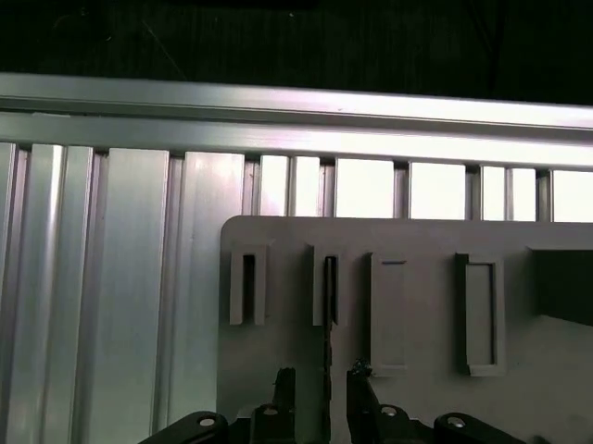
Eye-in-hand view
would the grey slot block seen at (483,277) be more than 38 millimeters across No
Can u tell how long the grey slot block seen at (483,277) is 57 millimeters
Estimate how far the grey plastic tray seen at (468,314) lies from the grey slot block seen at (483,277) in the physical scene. 19 millimeters
